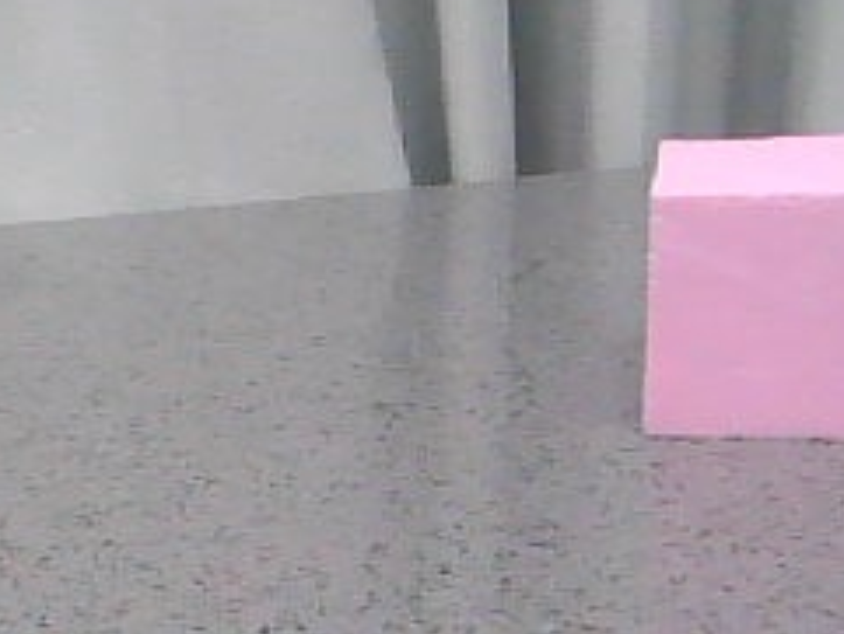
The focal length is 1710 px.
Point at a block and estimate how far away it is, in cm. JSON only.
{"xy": [796, 246], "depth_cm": 39.1}
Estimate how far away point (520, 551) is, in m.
0.366
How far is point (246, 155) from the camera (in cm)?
68.2
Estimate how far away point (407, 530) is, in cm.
38.2
